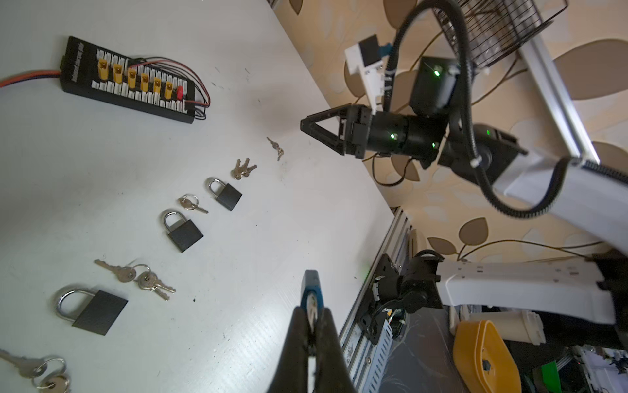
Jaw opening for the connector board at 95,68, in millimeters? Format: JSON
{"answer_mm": 65}
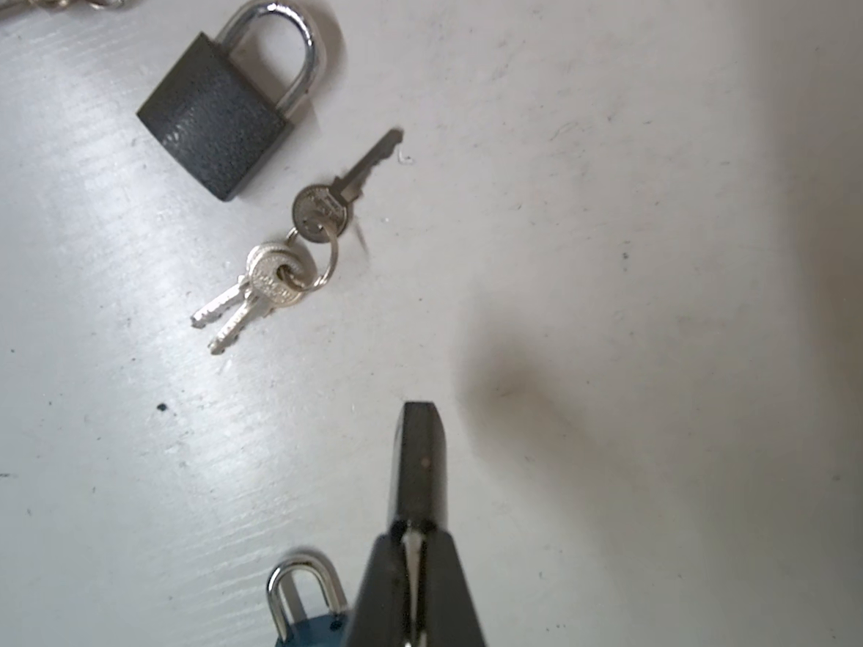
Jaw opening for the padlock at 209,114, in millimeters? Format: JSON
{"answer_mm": 33}
